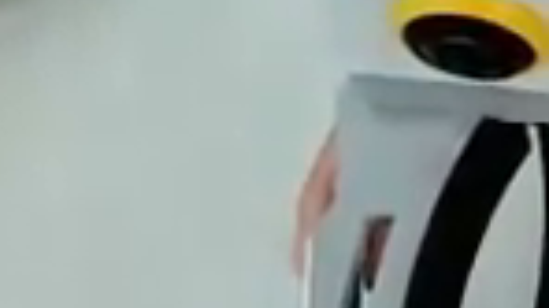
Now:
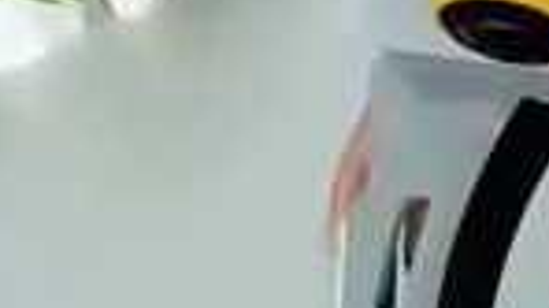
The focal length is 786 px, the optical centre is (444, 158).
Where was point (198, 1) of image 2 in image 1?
[6, 23]
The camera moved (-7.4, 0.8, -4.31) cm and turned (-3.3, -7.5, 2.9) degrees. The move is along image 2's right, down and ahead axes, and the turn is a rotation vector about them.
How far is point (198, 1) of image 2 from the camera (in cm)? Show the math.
Match in image 1: (6, 23)
Lens distortion: too large to triangulate
Depth by eye ~ 60.9 cm
